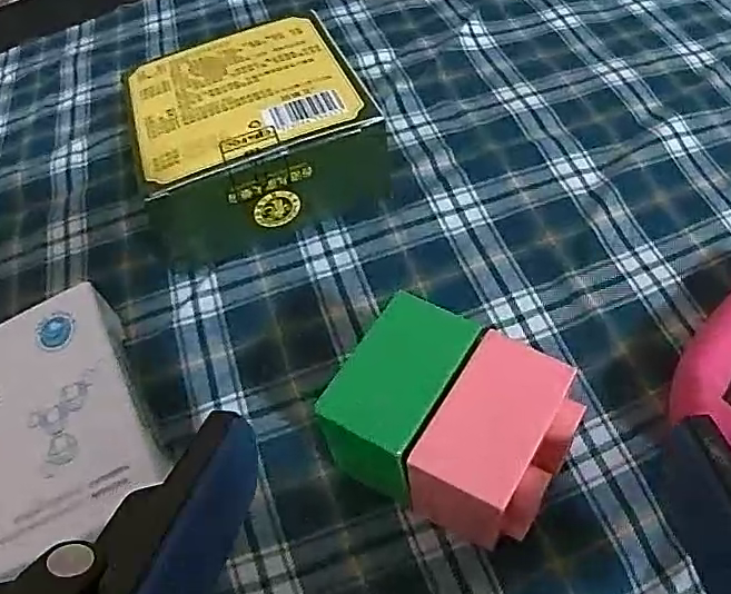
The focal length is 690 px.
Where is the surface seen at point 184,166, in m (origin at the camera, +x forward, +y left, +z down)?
(0.165, 0.046, -0.032)

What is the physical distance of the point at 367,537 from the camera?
0.456 feet

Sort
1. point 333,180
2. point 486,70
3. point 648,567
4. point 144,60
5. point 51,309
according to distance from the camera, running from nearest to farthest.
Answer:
point 648,567 → point 51,309 → point 333,180 → point 486,70 → point 144,60

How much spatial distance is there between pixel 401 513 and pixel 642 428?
0.188 ft

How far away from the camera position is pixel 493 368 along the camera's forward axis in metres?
0.125

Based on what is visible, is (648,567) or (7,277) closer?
(648,567)

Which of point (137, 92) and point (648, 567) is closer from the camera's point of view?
point (648, 567)

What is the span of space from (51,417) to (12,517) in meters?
0.025

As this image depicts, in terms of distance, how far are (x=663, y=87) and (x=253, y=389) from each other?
0.553 feet

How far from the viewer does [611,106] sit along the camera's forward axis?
0.685 ft

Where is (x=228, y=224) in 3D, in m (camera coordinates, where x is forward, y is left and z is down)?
(0.176, 0.036, -0.019)

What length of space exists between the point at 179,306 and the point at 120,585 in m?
0.111

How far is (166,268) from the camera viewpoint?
7.41 inches

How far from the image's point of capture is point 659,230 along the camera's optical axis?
0.177 meters

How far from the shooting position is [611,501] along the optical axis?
0.447 feet

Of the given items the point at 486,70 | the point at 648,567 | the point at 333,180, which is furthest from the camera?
the point at 486,70

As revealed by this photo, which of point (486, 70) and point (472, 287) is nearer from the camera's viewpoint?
point (472, 287)

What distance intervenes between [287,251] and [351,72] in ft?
0.171

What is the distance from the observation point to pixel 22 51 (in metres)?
0.272

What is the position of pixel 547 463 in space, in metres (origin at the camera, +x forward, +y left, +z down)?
(0.123, -0.034, 0.032)

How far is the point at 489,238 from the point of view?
183 millimetres

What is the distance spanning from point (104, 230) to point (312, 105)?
7.8cm

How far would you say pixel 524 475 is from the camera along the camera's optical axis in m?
0.116
